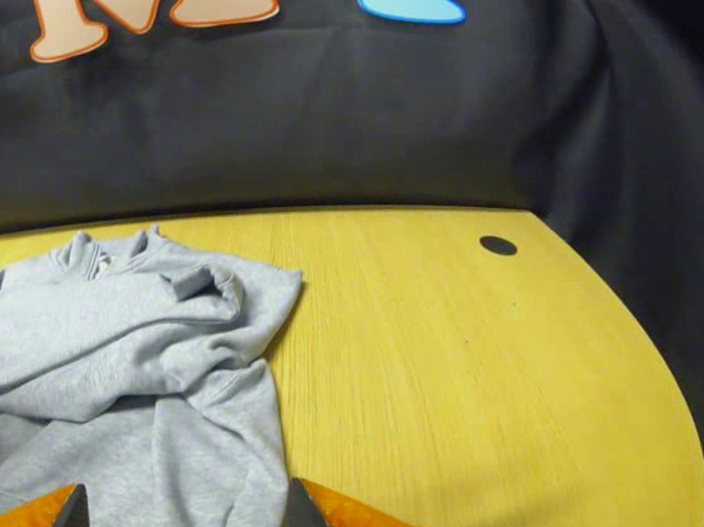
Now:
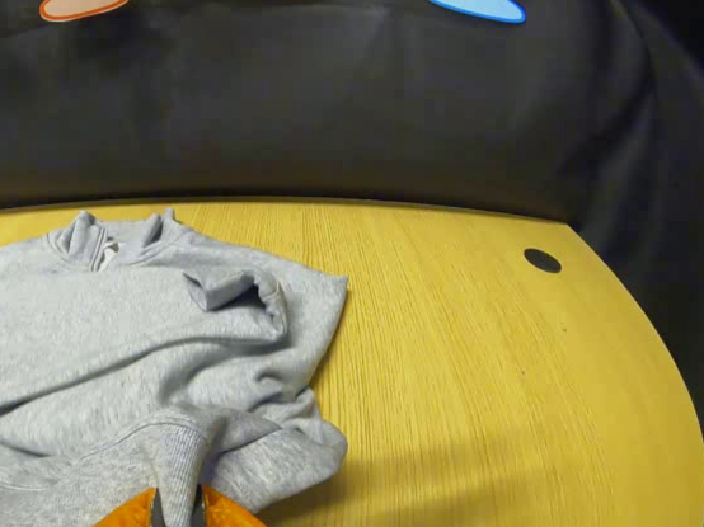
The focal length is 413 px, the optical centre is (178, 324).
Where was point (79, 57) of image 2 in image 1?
[67, 91]
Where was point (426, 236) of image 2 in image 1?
[384, 233]
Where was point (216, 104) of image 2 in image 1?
[190, 129]
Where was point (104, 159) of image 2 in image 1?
[96, 183]
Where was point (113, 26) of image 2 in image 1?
[94, 61]
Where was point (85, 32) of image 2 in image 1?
[71, 68]
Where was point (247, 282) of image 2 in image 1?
[205, 273]
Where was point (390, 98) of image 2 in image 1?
[345, 110]
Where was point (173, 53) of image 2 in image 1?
[148, 86]
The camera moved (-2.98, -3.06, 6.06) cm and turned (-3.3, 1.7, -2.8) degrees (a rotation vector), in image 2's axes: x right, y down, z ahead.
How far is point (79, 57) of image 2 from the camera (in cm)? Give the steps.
Same point in image 1: (67, 91)
Lens distortion: too large to triangulate
Depth by eye ≈ 42.2 cm
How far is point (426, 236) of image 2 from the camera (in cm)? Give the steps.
Same point in image 1: (384, 233)
Lens distortion: too large to triangulate
Depth by eye ≈ 39.9 cm
